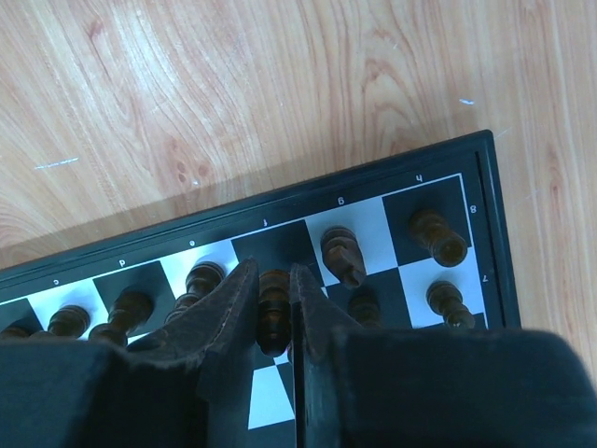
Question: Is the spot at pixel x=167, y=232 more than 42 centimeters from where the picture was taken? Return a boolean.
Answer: False

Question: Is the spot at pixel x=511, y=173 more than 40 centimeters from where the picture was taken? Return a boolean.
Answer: False

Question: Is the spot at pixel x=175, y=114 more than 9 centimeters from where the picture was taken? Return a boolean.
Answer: True

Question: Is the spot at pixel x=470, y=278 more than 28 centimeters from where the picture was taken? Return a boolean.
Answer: False

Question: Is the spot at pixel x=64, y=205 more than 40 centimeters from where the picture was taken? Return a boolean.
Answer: False

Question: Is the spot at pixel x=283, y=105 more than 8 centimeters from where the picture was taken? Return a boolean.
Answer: True

